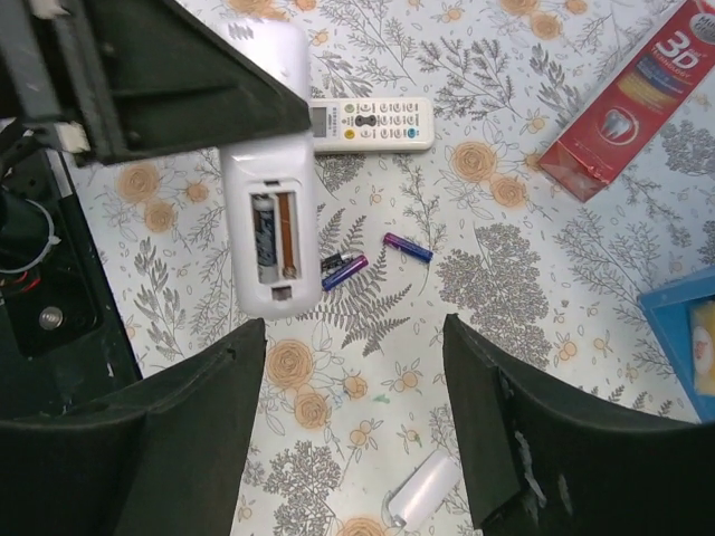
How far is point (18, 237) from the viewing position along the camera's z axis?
0.343 m

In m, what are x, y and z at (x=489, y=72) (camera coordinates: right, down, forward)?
(0.124, -0.188, 0.409)

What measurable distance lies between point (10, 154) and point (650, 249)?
1.861 ft

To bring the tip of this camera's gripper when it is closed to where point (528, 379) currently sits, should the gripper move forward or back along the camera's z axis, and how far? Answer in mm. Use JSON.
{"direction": "back", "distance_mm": 57}

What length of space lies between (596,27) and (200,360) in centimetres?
48.3

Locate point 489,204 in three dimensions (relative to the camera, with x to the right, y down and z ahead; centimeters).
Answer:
(11.5, -5.9, 38.1)

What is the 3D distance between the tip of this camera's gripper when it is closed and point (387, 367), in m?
0.214

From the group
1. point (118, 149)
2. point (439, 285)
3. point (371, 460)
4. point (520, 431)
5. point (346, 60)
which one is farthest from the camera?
point (346, 60)

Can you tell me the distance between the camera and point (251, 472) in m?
0.340

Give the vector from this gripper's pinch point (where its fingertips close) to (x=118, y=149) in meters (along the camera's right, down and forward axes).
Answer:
(-0.084, -0.063, 0.007)

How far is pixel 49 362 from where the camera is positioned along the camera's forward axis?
36.3 cm

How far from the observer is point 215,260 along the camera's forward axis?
1.238ft

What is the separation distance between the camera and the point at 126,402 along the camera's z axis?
3.08 inches

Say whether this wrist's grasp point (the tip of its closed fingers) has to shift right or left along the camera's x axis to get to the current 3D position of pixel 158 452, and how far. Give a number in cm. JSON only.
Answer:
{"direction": "left", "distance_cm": 3.1}

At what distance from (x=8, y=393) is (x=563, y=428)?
441mm

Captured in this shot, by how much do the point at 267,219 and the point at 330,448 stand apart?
8.26 inches

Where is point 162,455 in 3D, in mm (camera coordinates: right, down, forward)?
(-33, 30, 73)

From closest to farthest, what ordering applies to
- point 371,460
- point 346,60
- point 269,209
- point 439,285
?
point 269,209 < point 371,460 < point 439,285 < point 346,60

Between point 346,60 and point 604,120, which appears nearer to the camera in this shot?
point 604,120

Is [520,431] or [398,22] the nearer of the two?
[520,431]

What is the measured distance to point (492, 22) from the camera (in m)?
0.421

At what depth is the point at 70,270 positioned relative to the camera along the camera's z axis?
374mm

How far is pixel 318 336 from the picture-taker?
0.361 meters

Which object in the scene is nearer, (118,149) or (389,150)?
(118,149)

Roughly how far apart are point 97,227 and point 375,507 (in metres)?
0.334

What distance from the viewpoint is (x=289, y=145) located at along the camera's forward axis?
0.204 metres
